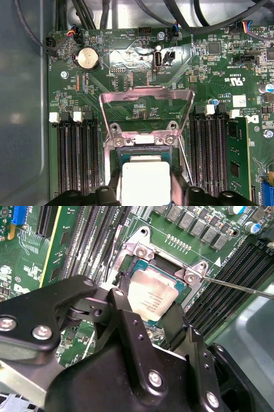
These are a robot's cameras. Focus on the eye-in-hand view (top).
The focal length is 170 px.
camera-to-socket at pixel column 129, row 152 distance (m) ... 0.157
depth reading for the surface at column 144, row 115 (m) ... 0.164
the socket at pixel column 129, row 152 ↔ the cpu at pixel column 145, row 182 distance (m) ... 0.031
